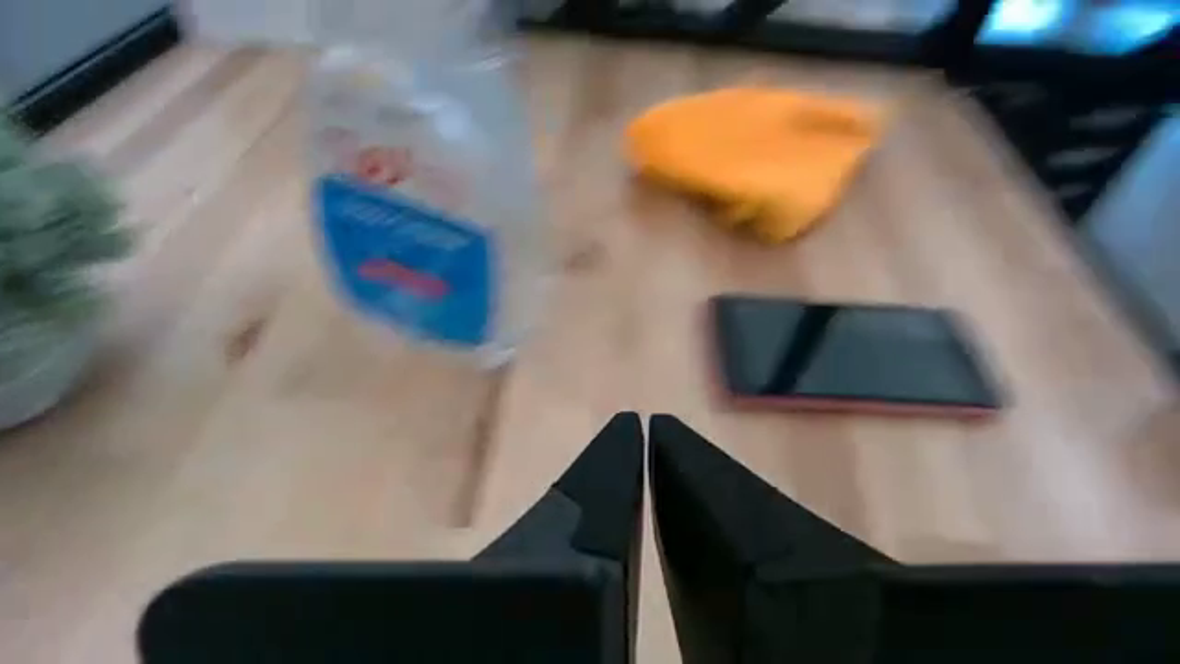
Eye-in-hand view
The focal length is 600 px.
Along its longest axis, the microfiber cloth at (x=760, y=148) measures 154 millimeters.
The actual distance between the bottle at (x=424, y=185) and the microfiber cloth at (x=760, y=148) is close to 256 millimeters.
The longest measurement of the phone at (x=878, y=358) is around 149 millimeters.
Along the camera's viewing axis, the microfiber cloth at (x=760, y=148) is 405 millimeters out.
